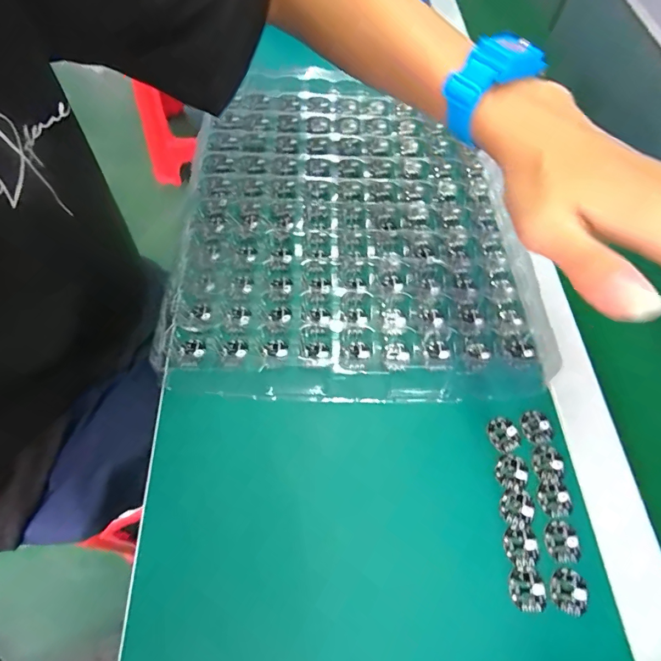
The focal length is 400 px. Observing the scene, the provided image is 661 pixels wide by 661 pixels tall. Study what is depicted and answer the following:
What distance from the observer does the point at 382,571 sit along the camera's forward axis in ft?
0.86

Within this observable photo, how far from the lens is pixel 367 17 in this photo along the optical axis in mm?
270

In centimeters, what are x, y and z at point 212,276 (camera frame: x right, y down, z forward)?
(-10.1, -4.6, 34.5)

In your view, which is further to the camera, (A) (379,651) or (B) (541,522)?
(B) (541,522)

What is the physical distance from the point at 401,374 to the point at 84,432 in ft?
0.88

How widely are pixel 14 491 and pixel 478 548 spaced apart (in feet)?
1.17

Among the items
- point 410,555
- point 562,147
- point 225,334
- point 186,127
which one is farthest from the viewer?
point 186,127

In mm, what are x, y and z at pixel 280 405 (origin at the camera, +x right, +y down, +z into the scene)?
(-38, 56, 302)

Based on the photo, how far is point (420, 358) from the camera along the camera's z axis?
0.32 metres

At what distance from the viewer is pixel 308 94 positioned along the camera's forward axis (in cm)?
44.4

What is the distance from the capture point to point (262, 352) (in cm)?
31.6

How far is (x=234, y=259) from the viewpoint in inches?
14.02

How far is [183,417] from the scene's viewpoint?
0.29m

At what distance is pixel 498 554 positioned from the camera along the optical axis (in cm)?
26.1

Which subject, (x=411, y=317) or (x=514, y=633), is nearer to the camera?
(x=514, y=633)

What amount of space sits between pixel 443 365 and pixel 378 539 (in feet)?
0.44

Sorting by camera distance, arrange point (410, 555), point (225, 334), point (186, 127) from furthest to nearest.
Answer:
point (186, 127) > point (225, 334) > point (410, 555)

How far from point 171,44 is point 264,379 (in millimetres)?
242

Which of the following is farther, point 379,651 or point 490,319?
point 490,319

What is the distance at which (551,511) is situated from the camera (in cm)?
27.2

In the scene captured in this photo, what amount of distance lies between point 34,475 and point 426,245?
37.9 centimetres

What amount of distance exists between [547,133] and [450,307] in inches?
5.85

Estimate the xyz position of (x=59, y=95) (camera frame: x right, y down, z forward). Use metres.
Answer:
(-0.159, -0.138, 0.237)
